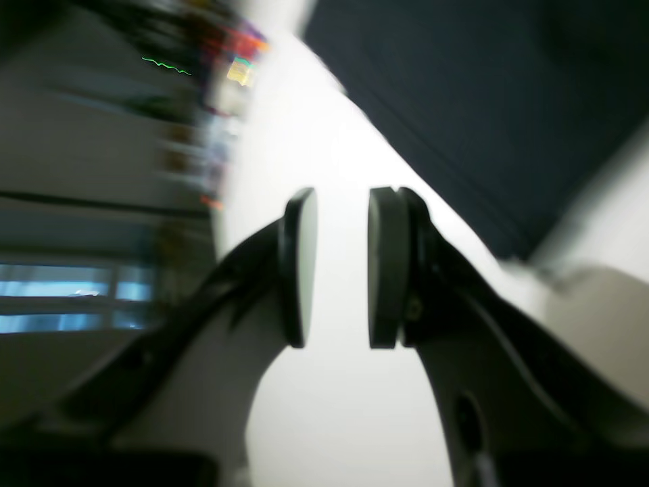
the spot at x=233, y=360 depth estimate:
7.7 centimetres.
the spot at x=452, y=105 ↔ the spot at x=38, y=362 distance:
265.8 centimetres.
camera proximity the spot at x=292, y=80 vs the spot at x=161, y=191:
The spot at x=292, y=80.
the spot at x=633, y=374 depth:
12.9 centimetres.
camera-to-spot at x=38, y=362 distance:
215.3 centimetres.
viewer distance to the spot at x=452, y=105:
22.6 centimetres.
the spot at x=324, y=87 camera depth:
42.6 centimetres.
